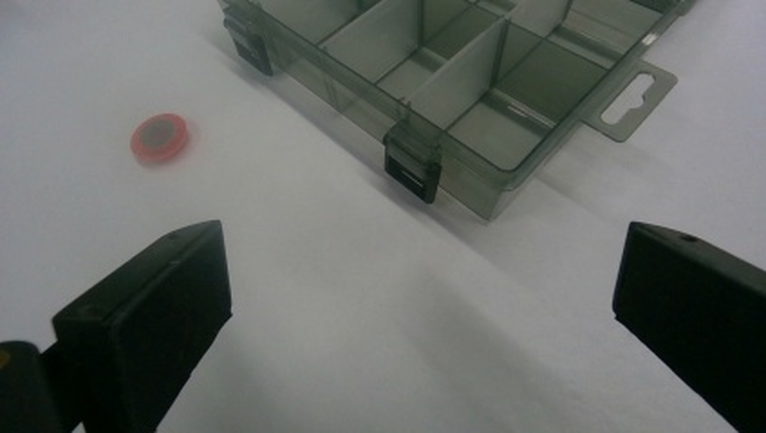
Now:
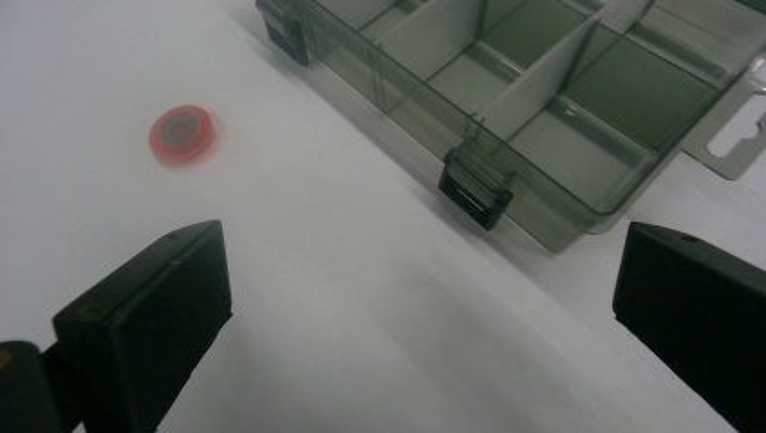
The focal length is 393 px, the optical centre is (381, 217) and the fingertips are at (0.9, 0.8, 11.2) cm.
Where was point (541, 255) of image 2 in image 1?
[477, 224]
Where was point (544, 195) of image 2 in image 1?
[467, 164]
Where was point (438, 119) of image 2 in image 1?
[380, 110]
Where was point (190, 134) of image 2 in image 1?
[167, 138]
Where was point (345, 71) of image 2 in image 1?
[305, 78]
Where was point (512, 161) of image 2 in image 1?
[434, 135]
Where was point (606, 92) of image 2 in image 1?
[527, 82]
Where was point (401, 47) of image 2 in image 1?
[346, 50]
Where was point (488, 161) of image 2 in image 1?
[417, 138]
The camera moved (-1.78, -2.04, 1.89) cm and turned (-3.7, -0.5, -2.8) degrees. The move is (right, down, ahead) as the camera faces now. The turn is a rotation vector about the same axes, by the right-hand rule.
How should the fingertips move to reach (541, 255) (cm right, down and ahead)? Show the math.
Match in image 1: (477, 224)
Lens distortion: small
Without the rotation = (477, 224) rotated by (3.7, 0.5, 2.8) degrees = (481, 203)
Parallax in x = 481 − 541 = -60 px
Pixels from centre = 481 − 381 = 100 px
Depth = (focal length × move right − pixels from centre × move ahead) / parallax = (393 × (-1.78) − 100 × 1.89) / (-60) = (-699.54 − 189) / (-60) = -888.54 / (-60) = 14.8 cm
Right of the camera = (x − centre x) × depth / focal length = (541 − 381) × 14.8 / 393 = 6.0 cm
Down from the camera = (y − centre y) × depth / focal length = (255 − 217) × 14.8 / 393 = 1.4 cm
Offset = (right, down, depth) − fingertips = (6.0, 1.4, 14.8) − (0.9, 0.8, 11.2) = (5.1, 0.6, 3.6) cm
Between the fingers? no
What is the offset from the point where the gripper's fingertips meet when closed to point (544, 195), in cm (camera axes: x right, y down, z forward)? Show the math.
Match in image 1: (467, 164)
Lens distortion: small
Without the rotation = (467, 164) rotated by (3.7, 0.5, 2.8) degrees = (475, 142)
Parallax in x = 475 − 544 = -69 px
Pixels from centre = 475 − 381 = 94 px
Depth = (focal length × move right − pixels from centre × move ahead) / parallax = (393 × (-1.78) − 94 × 1.89) / (-69) = (-699.54 − 177.66) / (-69) = -877.2 / (-69) = 12.7 cm
Right of the camera = (x − centre x) × depth / focal length = (544 − 381) × 12.7 / 393 = 5.3 cm
Down from the camera = (y − centre y) × depth / focal length = (195 − 217) × 12.7 / 393 = -0.7 cm
Offset = (right, down, depth) − fingertips = (5.3, -0.7, 12.7) − (0.9, 0.8, 11.2) = (4.4, -1.5, 1.5) cm
Between the fingers? no
